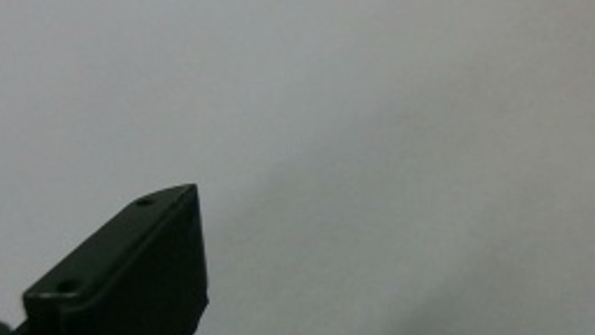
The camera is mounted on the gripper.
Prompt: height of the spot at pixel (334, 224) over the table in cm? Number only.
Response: 0.0

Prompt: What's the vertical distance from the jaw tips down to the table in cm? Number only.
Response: 5.0

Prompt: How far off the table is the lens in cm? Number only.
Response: 15.2

